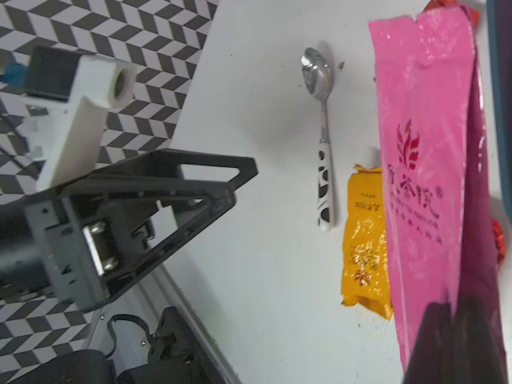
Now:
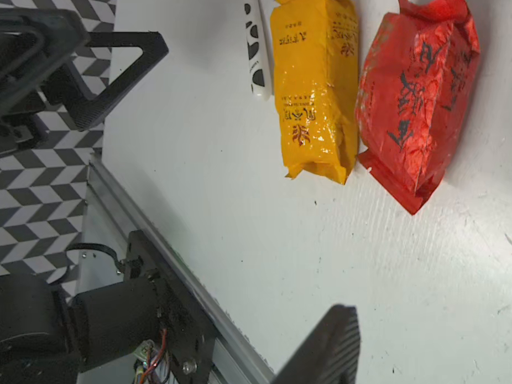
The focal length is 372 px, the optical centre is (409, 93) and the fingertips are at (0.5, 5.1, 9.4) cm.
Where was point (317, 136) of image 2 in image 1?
[375, 281]
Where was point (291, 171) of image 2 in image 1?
[346, 300]
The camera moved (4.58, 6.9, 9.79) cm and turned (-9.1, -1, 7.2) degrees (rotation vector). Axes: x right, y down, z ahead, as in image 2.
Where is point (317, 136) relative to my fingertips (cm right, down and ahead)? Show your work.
Match in image 1: (375, 281)
Lens distortion: small
Corrected for the turn = (375, 281) rotated by (9.1, 1, -7.2) degrees = (402, 214)
Disparity in x = 402 - 317 = 85 px
Pixels from centre = 402 - 409 = -7 px
Depth = (focal length * move right - pixels from centre * move ahead) / disparity = (372 * 4.58 - (-7) * 9.79) / 85 = (1703.76 - (-68.53)) / 85 = 1772.29 / 85 = 20.9 cm
Right of the camera = (x - centre x) * depth / focal length = (317 - 409) * 20.9 / 372 = -5.2 cm
Down from the camera = (y - centre y) * depth / focal length = (136 - 93) * 20.9 / 372 = 2.4 cm
Offset = (right, down, depth) - fingertips = (-5.2, 2.4, 20.9) - (0.5, 5.1, 9.4) = (-5.7, -2.7, 11.5) cm
Is that point where the fingertips would close? no
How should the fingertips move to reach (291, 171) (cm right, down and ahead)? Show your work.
Match in image 1: (346, 300)
Lens distortion: small
Corrected for the turn = (346, 300) rotated by (9.1, 1, -7.2) degrees = (378, 233)
Disparity in x = 378 - 291 = 87 px
Pixels from centre = 378 - 409 = -31 px
Depth = (focal length * move right - pixels from centre * move ahead) / disparity = (372 * 4.58 - (-31) * 9.79) / 87 = (1703.76 - (-303.49)) / 87 = 2007.25 / 87 = 23.1 cm
Right of the camera ~ -7.3 cm
Down from the camera ~ 4.5 cm
Offset = (right, down, depth) - fingertips = (-7.3, 4.5, 23.1) - (0.5, 5.1, 9.4) = (-7.8, -0.6, 13.7) cm
Is that point where the fingertips would close? no
